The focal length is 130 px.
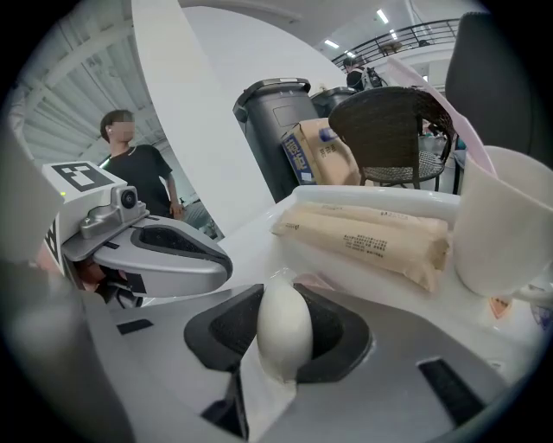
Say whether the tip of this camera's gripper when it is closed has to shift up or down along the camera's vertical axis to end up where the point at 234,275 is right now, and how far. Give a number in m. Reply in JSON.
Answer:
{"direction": "down", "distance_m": 0.037}

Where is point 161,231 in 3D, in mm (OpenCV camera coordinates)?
(-116, 11, 105)

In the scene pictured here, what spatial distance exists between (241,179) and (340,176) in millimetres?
533

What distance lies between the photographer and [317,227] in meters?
0.14

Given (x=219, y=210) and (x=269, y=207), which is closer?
(x=219, y=210)

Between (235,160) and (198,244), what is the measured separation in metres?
0.41

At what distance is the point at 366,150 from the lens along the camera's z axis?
40.1 cm

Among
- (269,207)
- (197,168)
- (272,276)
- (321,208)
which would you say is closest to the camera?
(321,208)

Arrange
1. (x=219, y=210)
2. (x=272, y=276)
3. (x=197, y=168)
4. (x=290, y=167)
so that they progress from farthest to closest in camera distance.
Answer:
(x=290, y=167) → (x=219, y=210) → (x=197, y=168) → (x=272, y=276)

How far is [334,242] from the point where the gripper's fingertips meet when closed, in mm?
72

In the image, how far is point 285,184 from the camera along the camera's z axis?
76.8 cm

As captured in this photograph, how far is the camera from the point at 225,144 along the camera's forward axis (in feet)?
1.31

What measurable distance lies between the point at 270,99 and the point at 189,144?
0.59 meters

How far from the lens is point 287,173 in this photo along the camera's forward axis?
743 mm

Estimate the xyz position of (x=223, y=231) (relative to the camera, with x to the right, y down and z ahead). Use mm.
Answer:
(-195, 41, 455)

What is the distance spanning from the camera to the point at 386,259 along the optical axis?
80 mm

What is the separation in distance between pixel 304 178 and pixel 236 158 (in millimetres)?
376

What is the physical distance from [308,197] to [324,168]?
1.431 feet

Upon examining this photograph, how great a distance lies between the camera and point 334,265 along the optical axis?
0.13 metres

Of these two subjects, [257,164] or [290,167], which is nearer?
[257,164]

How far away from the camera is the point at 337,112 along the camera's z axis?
363 mm

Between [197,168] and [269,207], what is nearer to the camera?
[197,168]

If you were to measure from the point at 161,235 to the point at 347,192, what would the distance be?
236 mm

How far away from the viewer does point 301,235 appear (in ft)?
0.53

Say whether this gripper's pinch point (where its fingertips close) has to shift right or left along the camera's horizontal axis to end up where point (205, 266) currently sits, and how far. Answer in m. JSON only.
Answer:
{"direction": "left", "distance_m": 0.044}

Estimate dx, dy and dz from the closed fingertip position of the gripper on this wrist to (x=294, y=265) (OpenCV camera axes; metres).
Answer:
(0.035, 0.020, 0.098)

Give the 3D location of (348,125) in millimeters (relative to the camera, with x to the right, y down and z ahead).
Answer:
(262, -345, 380)
